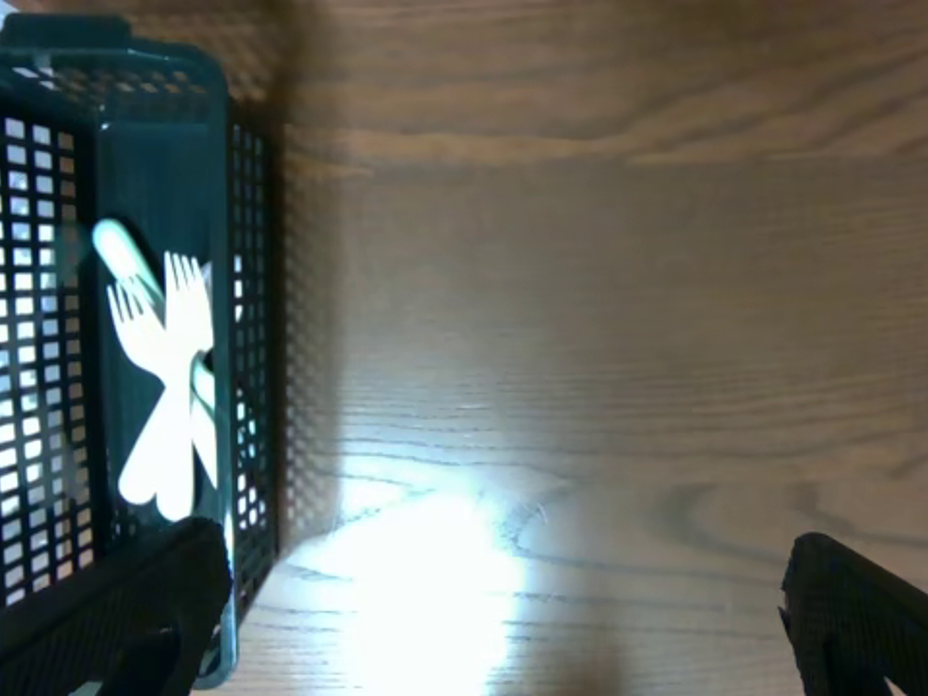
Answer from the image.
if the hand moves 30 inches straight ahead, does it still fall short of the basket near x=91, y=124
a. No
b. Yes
a.
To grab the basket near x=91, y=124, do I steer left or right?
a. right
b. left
b.
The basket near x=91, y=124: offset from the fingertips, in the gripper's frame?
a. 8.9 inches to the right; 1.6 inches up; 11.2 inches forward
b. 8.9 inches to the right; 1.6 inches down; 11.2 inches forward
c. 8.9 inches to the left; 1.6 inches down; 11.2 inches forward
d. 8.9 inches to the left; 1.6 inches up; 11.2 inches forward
d.
